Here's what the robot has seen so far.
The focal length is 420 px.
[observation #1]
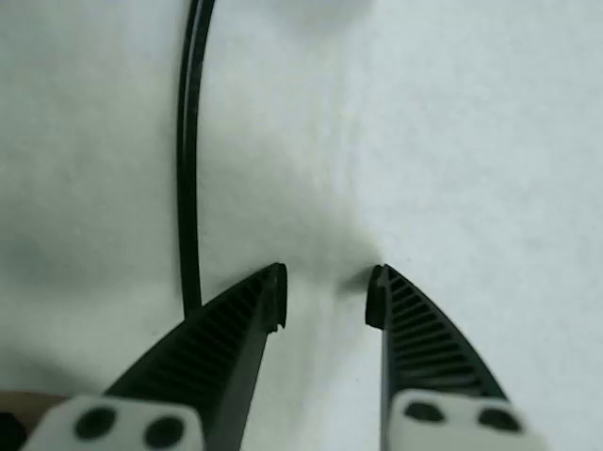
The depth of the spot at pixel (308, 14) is 9.9 cm.
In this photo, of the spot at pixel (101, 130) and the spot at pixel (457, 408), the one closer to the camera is the spot at pixel (457, 408).
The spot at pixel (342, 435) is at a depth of 14.6 cm.
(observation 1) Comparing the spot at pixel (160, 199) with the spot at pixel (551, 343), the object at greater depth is the spot at pixel (551, 343).
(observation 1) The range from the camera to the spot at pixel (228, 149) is 10.9 cm.
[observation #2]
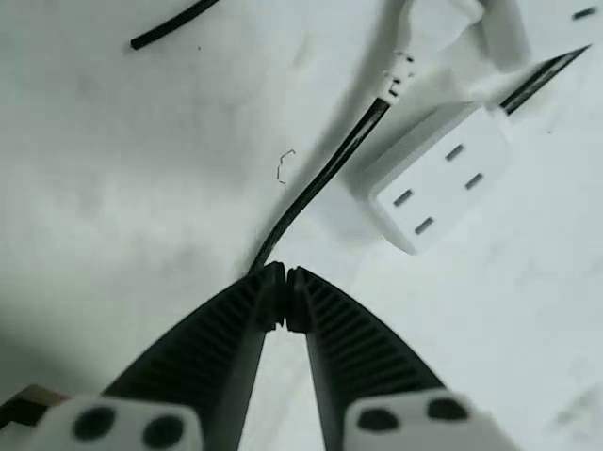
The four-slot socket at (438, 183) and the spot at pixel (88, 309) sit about 13.5 cm from each other.
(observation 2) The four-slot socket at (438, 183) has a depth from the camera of 13.0 cm.
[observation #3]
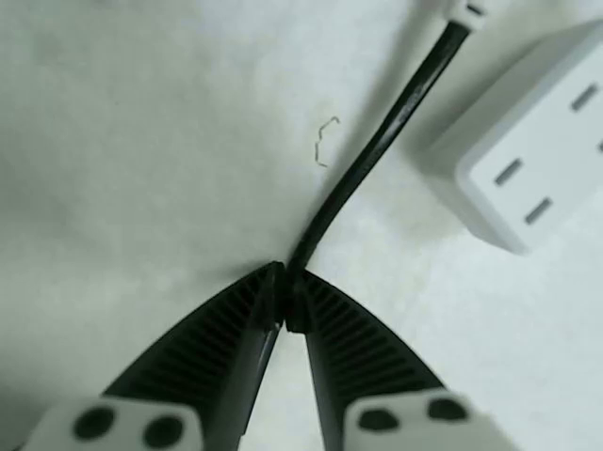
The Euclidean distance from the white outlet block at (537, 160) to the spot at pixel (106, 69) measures 9.8 cm.
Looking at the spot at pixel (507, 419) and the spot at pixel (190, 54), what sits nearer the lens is the spot at pixel (190, 54).
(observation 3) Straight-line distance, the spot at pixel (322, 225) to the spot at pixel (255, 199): 1.9 cm.
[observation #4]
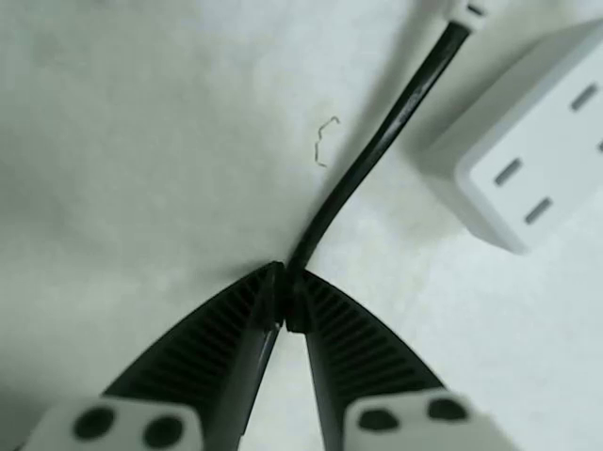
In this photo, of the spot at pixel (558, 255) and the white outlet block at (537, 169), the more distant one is the spot at pixel (558, 255).
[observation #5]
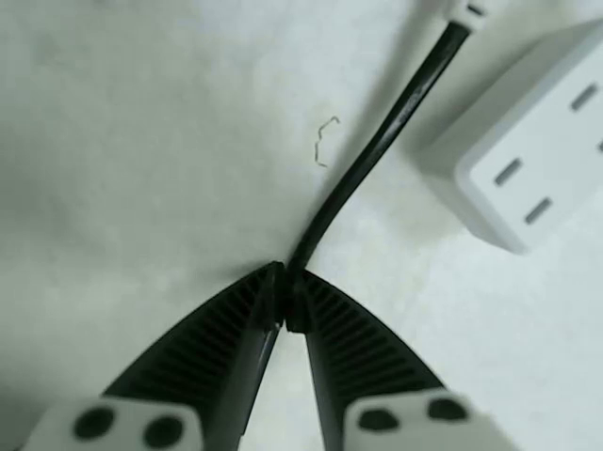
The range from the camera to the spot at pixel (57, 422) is 6.6 cm.
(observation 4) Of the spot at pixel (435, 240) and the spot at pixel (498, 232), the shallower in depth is the spot at pixel (498, 232).
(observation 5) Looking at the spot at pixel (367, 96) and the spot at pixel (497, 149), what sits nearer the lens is the spot at pixel (497, 149).
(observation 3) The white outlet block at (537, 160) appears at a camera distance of 8.6 cm.
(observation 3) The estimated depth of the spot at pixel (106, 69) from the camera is 10.0 cm.
